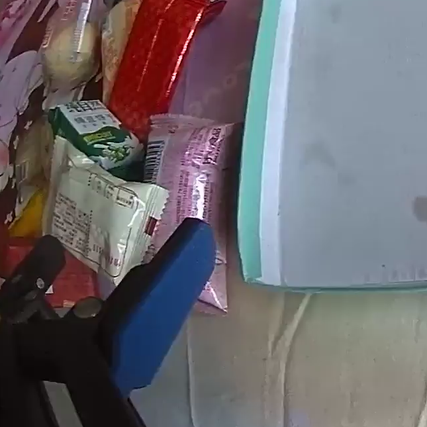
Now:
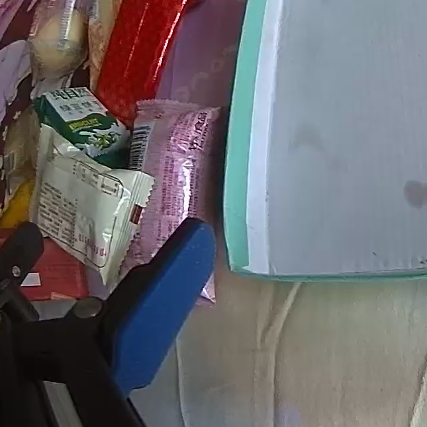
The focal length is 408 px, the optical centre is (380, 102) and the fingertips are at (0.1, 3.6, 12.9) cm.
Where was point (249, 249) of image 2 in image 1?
[262, 261]
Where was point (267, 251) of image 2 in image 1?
[279, 263]
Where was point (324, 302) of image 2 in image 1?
[334, 312]
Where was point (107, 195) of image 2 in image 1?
[122, 206]
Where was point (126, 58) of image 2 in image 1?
[139, 73]
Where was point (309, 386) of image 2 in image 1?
[318, 394]
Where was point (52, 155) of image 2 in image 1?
[67, 166]
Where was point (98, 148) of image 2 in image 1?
[112, 161]
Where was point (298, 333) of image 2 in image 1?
[308, 342]
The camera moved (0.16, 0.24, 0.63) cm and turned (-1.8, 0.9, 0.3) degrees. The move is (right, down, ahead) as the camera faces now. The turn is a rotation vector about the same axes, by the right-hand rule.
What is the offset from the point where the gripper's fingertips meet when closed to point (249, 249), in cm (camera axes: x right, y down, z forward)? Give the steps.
In image 1: (262, 261)
Lens distortion: too large to triangulate
Estimated depth ≈ 16.3 cm
Right of the camera ≈ -5.7 cm
Down from the camera ≈ 6.4 cm
Offset = (right, down, depth) - fingertips = (-5.7, 6.4, 16.3) - (0.1, 3.6, 12.9) = (-5.8, 2.8, 3.4) cm
Between the fingers? no
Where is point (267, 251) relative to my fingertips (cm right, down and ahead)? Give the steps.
In image 1: (279, 263)
Lens distortion: too large to triangulate
Estimated depth ≈ 17.7 cm
Right of the camera ≈ -5.3 cm
Down from the camera ≈ 7.0 cm
Offset = (right, down, depth) - fingertips = (-5.3, 7.0, 17.7) - (0.1, 3.6, 12.9) = (-5.4, 3.4, 4.8) cm
Between the fingers? no
